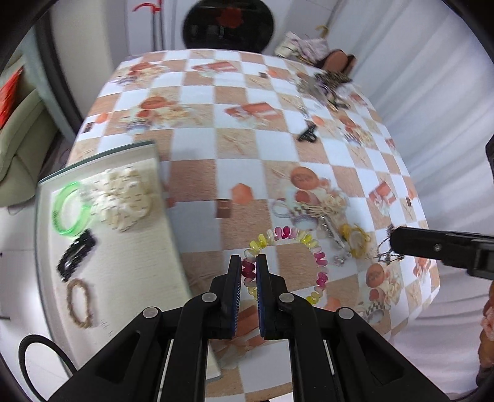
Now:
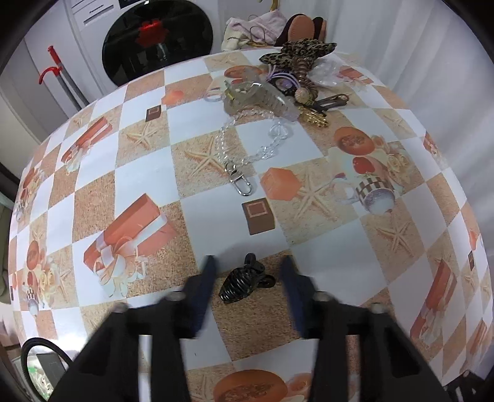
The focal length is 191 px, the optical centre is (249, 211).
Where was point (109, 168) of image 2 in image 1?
[241, 86]
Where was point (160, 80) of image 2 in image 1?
[261, 61]
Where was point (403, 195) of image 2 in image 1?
[365, 147]
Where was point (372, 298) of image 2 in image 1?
[349, 167]
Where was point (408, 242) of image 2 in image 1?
[365, 161]
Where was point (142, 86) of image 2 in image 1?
[250, 58]
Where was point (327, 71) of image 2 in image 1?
[344, 92]
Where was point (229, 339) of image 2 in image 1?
[298, 154]
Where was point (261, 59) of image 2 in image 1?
[314, 74]
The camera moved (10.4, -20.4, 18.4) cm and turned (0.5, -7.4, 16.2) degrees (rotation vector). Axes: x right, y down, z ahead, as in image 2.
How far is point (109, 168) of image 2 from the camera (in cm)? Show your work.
Same point in image 1: (241, 86)
Lens distortion: too large to triangulate
Depth: about 15.9 cm
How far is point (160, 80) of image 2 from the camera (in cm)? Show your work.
Same point in image 1: (261, 61)
Lens distortion: too large to triangulate
Depth: about 21.2 cm
